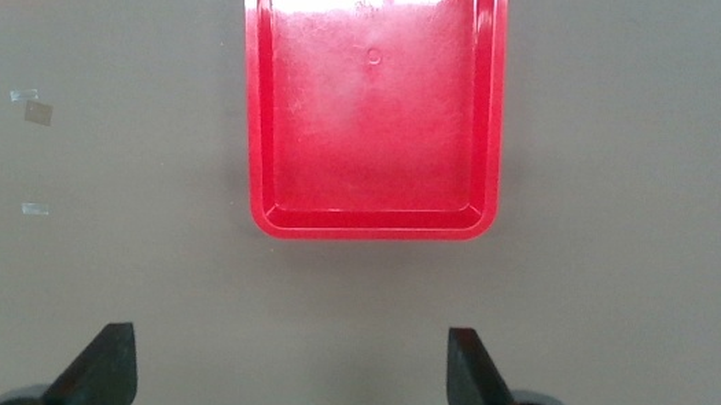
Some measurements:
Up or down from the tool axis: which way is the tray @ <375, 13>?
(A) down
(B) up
(B) up
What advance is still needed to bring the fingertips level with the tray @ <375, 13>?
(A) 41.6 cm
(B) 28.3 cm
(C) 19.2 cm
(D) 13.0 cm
(A) 41.6 cm
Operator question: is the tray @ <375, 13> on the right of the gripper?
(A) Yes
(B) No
(A) Yes
